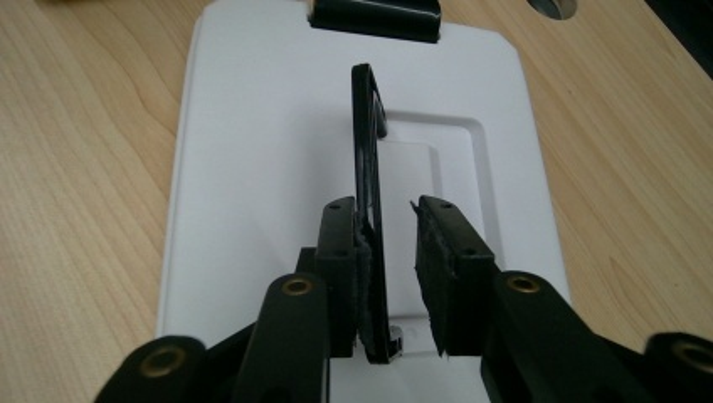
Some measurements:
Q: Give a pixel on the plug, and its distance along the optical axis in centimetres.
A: No plug visible
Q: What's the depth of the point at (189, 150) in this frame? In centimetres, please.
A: 15.2 cm
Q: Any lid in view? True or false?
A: True
